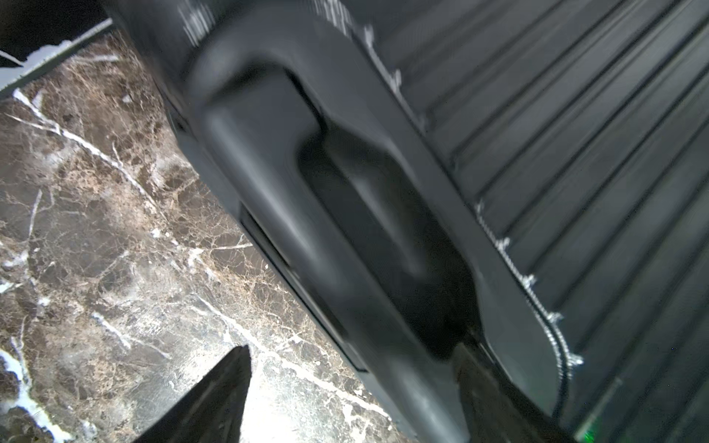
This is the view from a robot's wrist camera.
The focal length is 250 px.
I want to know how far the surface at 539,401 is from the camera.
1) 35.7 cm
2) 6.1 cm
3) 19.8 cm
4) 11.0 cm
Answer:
4
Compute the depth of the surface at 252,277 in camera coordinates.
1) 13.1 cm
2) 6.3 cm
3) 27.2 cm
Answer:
3
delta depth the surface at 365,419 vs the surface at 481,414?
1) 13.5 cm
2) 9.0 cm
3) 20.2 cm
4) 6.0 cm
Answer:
3
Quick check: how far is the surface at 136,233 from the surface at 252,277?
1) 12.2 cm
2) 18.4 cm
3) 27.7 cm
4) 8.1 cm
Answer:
1
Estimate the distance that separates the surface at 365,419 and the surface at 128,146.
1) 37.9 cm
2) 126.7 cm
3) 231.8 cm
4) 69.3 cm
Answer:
1
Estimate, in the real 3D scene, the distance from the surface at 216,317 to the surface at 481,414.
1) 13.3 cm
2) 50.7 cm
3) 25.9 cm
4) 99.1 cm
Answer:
3
